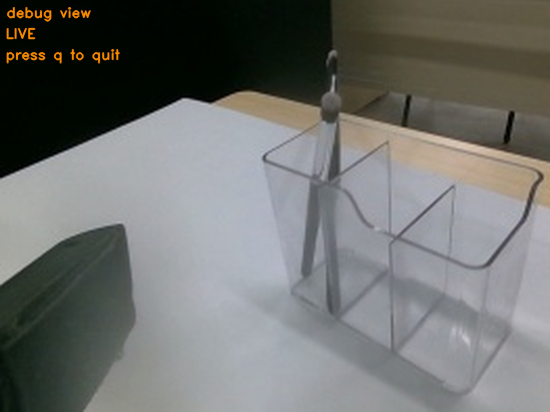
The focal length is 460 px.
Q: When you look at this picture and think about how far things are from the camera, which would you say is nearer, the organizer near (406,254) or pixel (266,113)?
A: the organizer near (406,254)
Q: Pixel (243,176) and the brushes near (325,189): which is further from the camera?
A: pixel (243,176)
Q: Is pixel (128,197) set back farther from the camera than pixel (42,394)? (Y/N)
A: Y
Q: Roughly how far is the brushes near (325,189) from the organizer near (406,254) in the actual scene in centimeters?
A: 4.9 centimetres
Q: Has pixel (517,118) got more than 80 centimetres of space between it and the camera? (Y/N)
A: Y
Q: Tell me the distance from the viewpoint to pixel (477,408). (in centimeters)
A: 21.1 centimetres
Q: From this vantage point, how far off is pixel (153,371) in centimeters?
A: 26.5 centimetres
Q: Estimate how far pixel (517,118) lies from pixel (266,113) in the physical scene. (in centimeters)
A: 160.4 centimetres
